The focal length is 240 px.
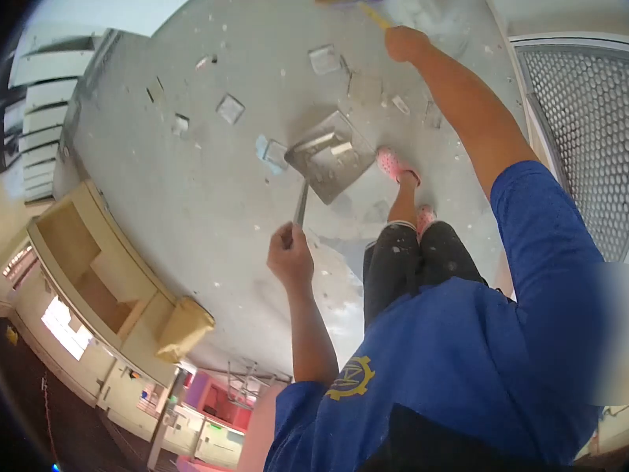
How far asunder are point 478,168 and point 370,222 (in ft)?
3.48

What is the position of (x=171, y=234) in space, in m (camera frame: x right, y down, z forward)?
(-1.132, 0.003, 1.676)

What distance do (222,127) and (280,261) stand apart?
1.05 metres

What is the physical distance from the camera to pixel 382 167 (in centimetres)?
105.6

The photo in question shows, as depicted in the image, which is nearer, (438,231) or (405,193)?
(438,231)

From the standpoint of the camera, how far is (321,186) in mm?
1180

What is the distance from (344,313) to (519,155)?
1.80 meters

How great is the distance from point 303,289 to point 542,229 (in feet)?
1.14

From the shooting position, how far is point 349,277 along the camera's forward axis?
1599 mm

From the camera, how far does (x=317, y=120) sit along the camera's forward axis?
1.01 m

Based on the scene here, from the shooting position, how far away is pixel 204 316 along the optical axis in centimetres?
233.7

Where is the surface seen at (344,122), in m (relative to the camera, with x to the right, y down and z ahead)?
(0.126, -0.508, 0.997)

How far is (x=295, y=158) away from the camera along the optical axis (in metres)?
1.14

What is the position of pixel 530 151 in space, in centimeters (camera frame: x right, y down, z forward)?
(22.7, -8.7, 16.7)

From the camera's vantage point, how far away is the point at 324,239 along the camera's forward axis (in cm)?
139.3

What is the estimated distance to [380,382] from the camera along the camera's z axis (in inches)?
9.68

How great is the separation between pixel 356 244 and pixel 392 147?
61.1 cm

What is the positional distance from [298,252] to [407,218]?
650 millimetres

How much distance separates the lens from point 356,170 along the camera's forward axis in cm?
110.2
